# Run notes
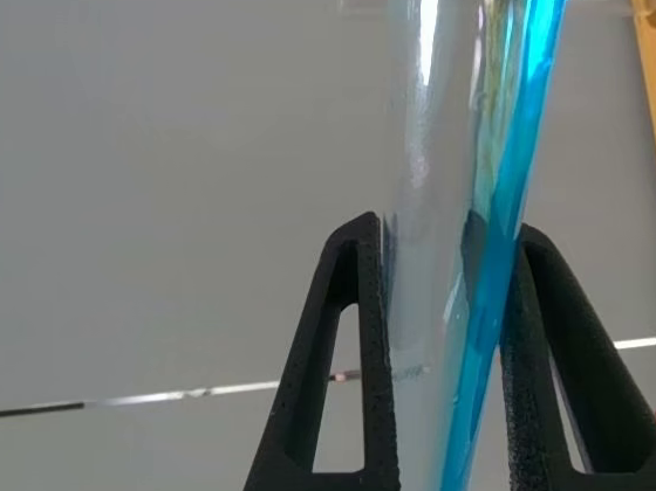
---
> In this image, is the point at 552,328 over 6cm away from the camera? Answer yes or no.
yes
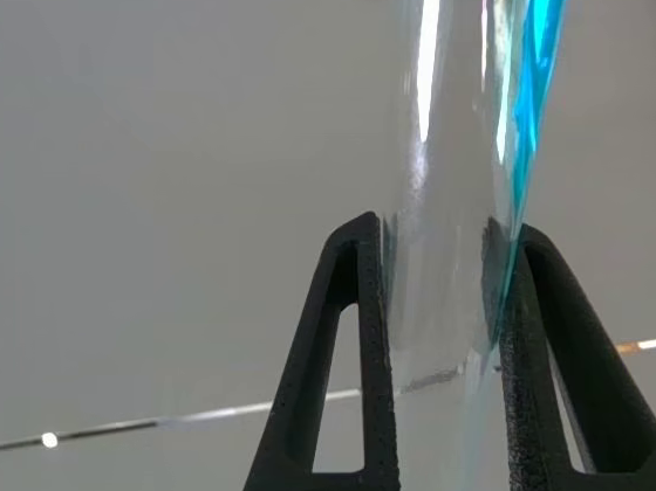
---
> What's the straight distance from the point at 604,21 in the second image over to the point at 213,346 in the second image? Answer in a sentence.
Going straight from the point at 604,21 in the second image to the point at 213,346 in the second image covers 29.5cm.
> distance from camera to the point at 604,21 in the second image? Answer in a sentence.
The distance from the camera to the point at 604,21 in the second image is 43.7cm.
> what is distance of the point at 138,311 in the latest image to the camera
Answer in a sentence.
The point at 138,311 in the latest image appears at a camera distance of 43.8cm.
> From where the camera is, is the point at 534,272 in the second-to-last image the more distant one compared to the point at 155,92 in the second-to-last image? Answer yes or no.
no
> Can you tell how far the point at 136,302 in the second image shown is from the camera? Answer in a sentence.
The estimated depth of the point at 136,302 in the second image shown from the camera is 43.9cm.
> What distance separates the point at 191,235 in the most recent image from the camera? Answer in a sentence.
The camera sees the point at 191,235 in the most recent image at a depth of 44.2cm.
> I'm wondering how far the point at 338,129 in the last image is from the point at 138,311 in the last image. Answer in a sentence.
The vector from the point at 138,311 in the last image to the point at 338,129 in the last image has a length of 15.6cm.
